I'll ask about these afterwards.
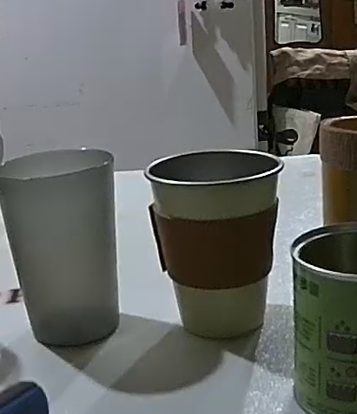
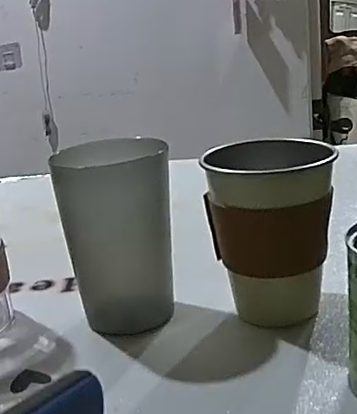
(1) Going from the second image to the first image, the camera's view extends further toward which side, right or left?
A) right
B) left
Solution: A
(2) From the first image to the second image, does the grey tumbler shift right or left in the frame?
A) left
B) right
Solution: B
